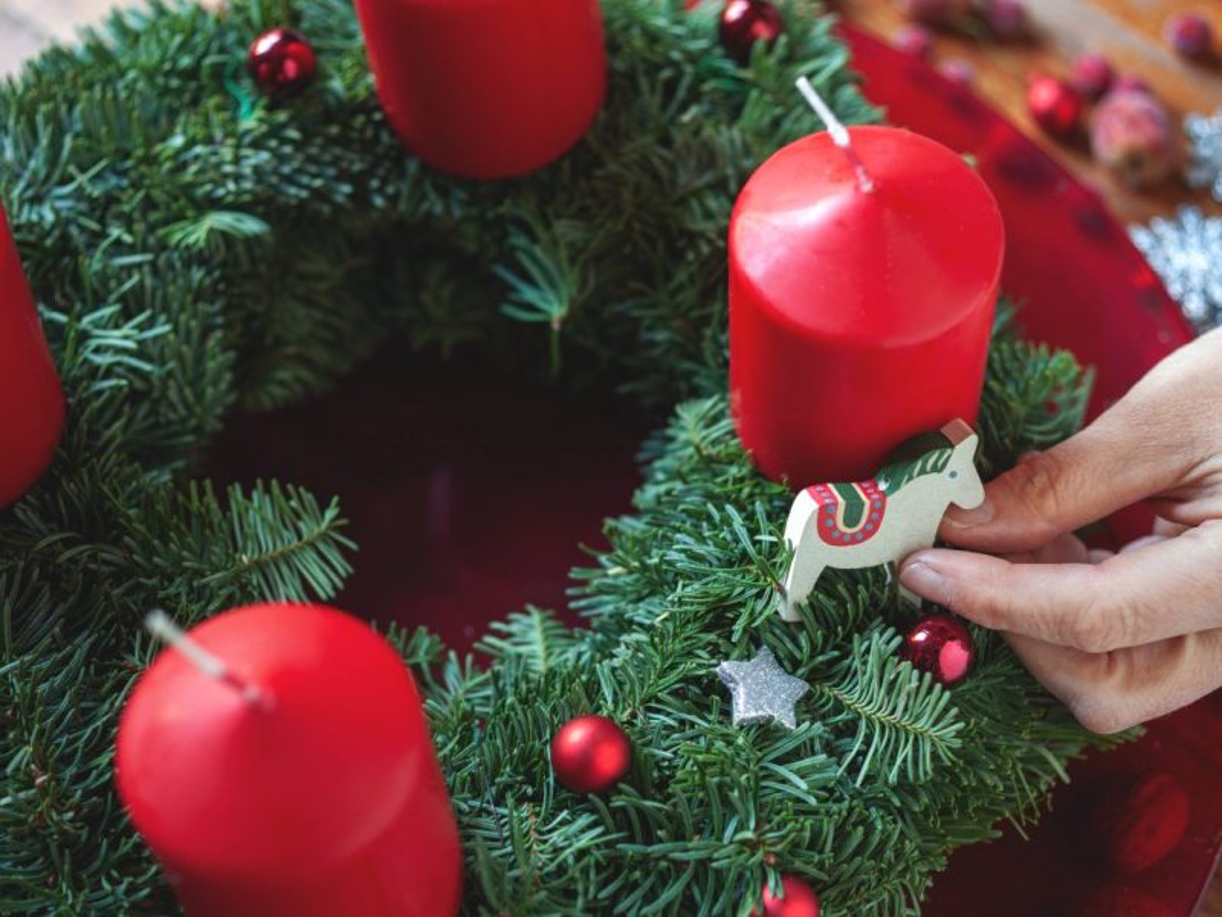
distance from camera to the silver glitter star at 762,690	48.7cm
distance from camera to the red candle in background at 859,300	45.6cm
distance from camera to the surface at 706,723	48.7cm
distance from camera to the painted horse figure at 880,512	48.0cm
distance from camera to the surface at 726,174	57.1cm
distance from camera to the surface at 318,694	39.9cm
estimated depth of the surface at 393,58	53.7cm
